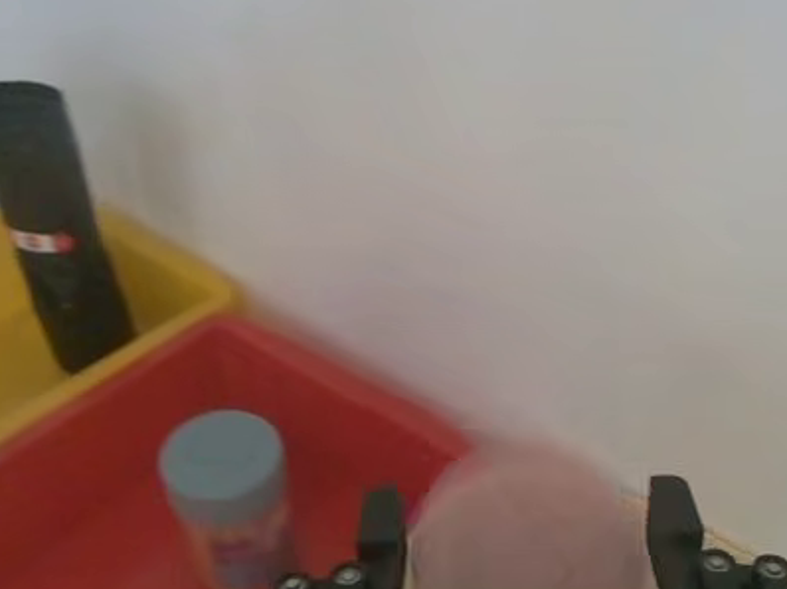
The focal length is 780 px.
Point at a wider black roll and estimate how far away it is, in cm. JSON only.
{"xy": [20, 123], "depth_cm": 35.7}
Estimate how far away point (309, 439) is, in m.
0.41
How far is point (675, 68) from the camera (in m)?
0.23
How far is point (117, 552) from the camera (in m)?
0.37
